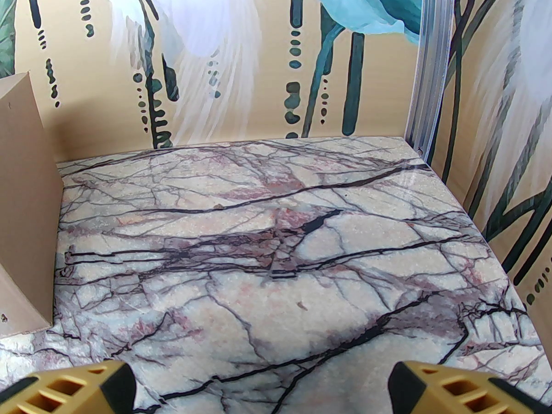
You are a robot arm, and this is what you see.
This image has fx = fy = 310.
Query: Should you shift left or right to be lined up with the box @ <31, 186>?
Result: Left.
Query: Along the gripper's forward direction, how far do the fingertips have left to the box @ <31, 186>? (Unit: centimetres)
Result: About 15.5 cm.
